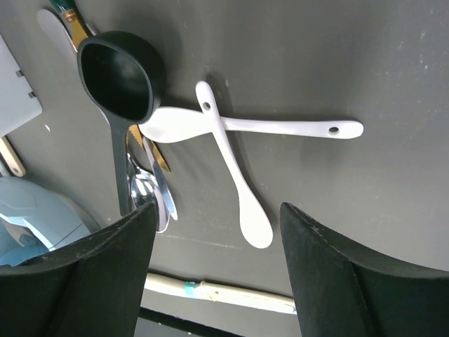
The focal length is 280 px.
Q: Check whether the end effector's approach axis comes within 3 cm of the white spoon at pixel 255,222. Reply YES or NO.
A: NO
Q: Does the metal spoon at pixel 144,189 lie left or right of the jaws?
A: left
Q: Given the gripper's current pointing direction, how far ahead of the fingertips is the metal spoon at pixel 144,189?
A: ~4.8 cm
